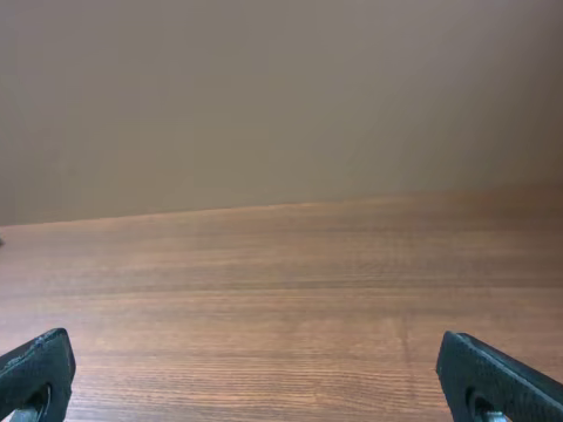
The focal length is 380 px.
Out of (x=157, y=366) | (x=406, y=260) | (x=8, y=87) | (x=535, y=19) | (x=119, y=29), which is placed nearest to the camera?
(x=157, y=366)

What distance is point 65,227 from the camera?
2.176 ft

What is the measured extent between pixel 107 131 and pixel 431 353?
555 mm

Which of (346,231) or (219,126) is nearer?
(346,231)

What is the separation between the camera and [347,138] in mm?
578

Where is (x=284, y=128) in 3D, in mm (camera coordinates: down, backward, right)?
(-125, -578, 4)

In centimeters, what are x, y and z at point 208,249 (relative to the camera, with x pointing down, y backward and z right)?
(5.4, -53.2, -10.4)

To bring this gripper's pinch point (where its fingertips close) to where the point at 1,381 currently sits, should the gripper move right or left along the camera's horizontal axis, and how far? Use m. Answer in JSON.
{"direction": "left", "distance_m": 0.046}

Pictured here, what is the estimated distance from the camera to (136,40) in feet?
1.755

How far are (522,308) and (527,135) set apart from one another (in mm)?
306

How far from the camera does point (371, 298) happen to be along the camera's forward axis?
0.396 metres

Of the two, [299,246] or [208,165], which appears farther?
[208,165]

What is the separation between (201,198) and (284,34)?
0.959 ft

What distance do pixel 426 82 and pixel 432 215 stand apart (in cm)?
18.3

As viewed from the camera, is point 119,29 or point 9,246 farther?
point 9,246

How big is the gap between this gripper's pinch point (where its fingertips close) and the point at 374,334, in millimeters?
281

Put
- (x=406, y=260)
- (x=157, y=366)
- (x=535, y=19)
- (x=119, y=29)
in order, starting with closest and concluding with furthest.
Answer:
(x=157, y=366) → (x=406, y=260) → (x=535, y=19) → (x=119, y=29)

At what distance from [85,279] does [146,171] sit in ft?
0.695

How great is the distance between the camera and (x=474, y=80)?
525 mm

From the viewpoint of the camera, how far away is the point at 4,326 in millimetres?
425

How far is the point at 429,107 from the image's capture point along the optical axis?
1.793 ft

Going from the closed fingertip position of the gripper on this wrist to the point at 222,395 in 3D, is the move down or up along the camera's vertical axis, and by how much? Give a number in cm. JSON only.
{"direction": "down", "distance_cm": 11.6}

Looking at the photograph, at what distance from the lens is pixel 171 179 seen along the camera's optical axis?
636 millimetres

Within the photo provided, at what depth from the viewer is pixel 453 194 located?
0.589 m

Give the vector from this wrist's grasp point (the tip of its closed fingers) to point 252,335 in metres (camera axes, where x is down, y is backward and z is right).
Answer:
(0.086, -0.272, -0.024)

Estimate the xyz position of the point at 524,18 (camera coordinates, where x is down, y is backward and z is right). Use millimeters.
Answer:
(-242, -486, 305)

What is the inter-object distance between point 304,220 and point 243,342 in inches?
9.79
